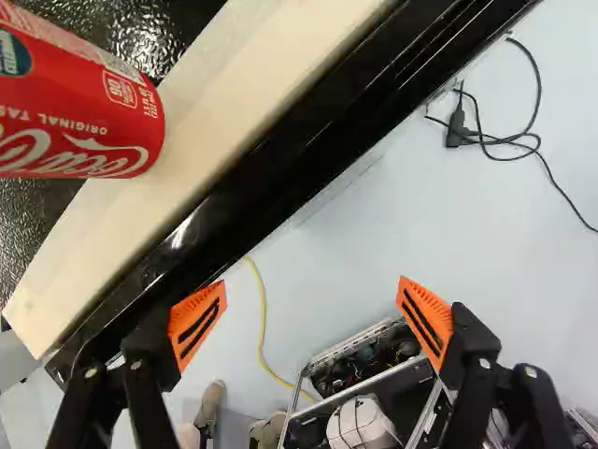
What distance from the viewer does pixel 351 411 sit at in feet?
1.968

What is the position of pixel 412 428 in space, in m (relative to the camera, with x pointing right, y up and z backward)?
(0.265, -0.488, -0.549)

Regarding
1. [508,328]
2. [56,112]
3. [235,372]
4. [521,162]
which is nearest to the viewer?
[56,112]

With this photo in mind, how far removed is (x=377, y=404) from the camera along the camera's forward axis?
2.000 feet

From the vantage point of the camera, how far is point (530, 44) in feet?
2.288

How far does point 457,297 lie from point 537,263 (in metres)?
0.315

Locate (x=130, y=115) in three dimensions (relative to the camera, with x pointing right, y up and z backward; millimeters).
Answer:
(-80, 53, -98)

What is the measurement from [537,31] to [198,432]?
2113mm

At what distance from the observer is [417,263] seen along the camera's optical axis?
893 millimetres

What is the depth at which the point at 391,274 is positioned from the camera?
0.916 m

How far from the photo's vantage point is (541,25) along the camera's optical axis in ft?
2.229

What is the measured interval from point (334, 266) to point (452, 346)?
83.2 centimetres

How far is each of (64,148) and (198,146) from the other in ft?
0.184

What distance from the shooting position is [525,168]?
2.551ft

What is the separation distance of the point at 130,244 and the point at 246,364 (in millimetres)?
1171

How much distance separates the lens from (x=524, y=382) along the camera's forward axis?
94 millimetres

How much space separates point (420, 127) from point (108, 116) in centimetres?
94.2

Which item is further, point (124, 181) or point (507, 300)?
point (507, 300)

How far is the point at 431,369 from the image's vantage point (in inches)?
23.96

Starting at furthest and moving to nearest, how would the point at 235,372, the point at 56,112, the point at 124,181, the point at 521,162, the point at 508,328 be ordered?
the point at 235,372
the point at 508,328
the point at 521,162
the point at 124,181
the point at 56,112

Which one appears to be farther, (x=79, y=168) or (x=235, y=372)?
(x=235, y=372)

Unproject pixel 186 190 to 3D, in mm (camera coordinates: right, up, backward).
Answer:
(-70, 26, -129)

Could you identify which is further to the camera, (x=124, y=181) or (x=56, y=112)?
(x=124, y=181)
